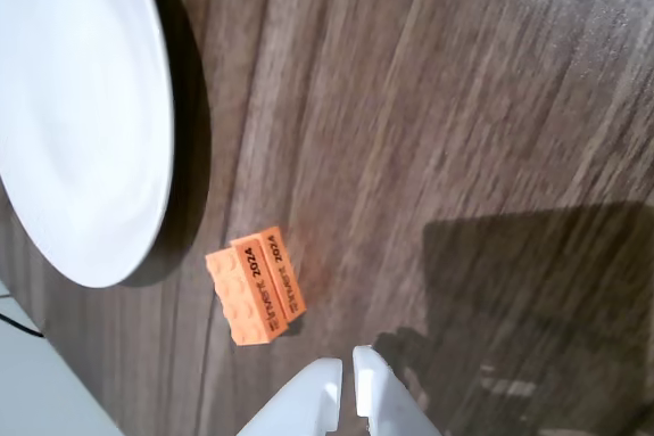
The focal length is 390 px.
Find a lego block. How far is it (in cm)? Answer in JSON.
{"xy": [239, 271], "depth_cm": 13.6}
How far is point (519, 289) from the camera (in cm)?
10.5
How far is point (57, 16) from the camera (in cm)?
20.9
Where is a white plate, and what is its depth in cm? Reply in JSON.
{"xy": [72, 57], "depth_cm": 21.1}
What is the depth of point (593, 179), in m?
0.09
